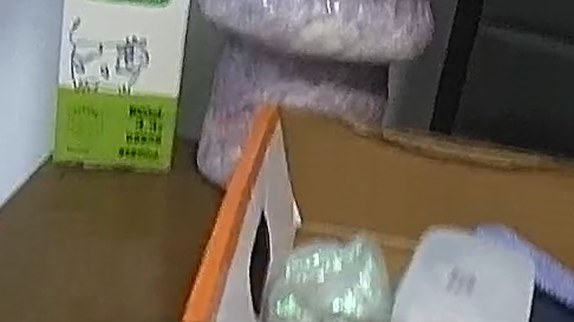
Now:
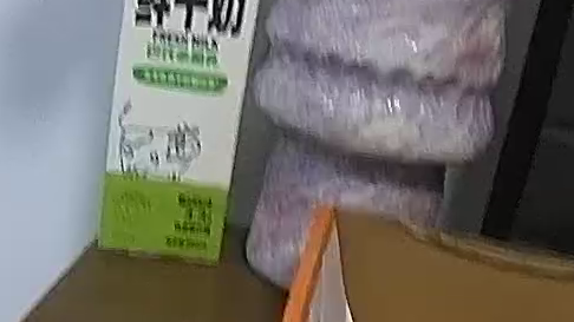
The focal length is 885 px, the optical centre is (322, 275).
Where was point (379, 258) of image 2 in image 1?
[321, 151]
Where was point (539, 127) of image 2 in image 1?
[476, 25]
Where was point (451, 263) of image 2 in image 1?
[394, 157]
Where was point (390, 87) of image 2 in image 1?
out of view
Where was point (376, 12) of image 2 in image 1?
out of view
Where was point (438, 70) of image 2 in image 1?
out of view
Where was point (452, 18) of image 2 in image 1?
out of view
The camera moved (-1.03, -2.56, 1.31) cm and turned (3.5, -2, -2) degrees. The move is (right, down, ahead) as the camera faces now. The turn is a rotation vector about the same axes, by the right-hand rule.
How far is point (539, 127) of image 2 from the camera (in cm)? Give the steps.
In image 1: (476, 25)
Lens distortion: too large to triangulate
Depth ≈ 44.8 cm
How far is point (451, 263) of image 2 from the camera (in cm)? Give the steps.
In image 1: (394, 157)
Lens distortion: small
With the camera's turn undone = (394, 157) rotated by (-3.5, 2, 2) degrees = (428, 214)
Shift in y = 214 - 263 = -49 px
Pixels from centre = 214 - 275 = -61 px
Depth = (focal length × move down - pixels from centre × move ahead) / shift = (885 × (-2.56) - (-61) × 1.31) / (-49) = (-2265.6 - (-79.91)) / (-49) = -2185.69 / (-49) = 44.6 cm
